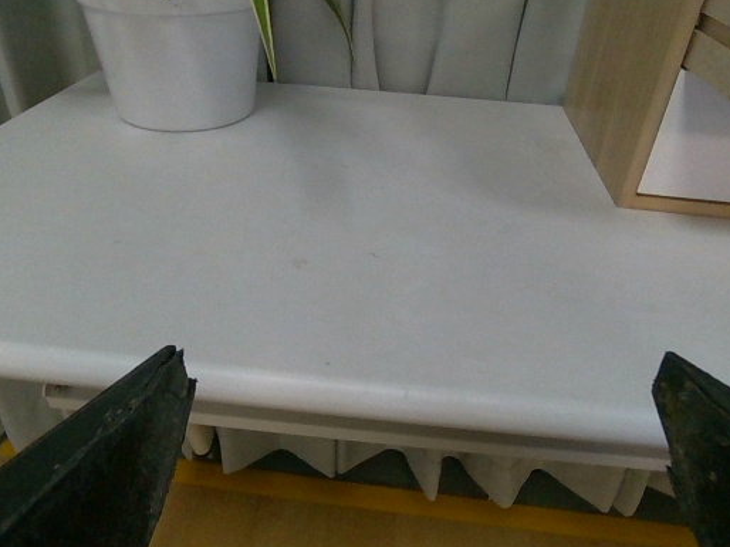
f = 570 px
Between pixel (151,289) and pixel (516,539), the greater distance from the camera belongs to pixel (516,539).
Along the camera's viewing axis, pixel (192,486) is 104.4 centimeters out.
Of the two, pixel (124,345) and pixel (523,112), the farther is pixel (523,112).
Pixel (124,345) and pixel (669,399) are 28.5 centimeters apart.
